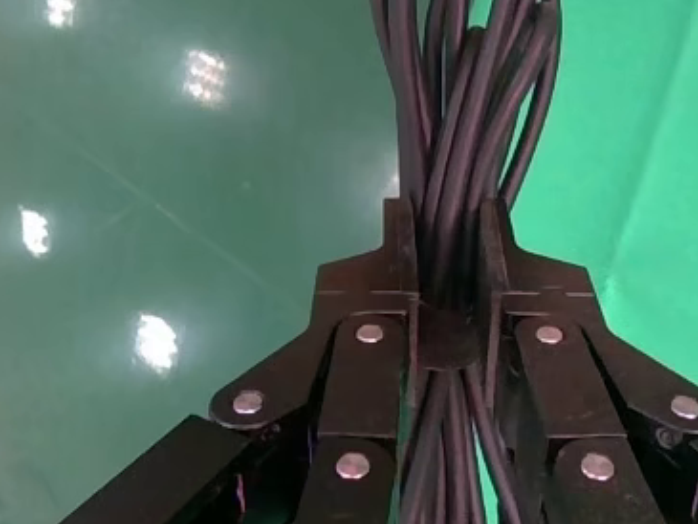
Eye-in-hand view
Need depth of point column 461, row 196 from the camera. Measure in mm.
around 157 mm
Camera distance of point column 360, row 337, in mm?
around 124 mm
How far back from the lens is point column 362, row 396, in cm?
around 11.0 cm
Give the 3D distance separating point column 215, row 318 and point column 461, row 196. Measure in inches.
around 17.0 in
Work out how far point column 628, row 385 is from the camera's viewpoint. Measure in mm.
around 112 mm
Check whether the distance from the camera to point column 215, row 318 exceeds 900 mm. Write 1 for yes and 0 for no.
0
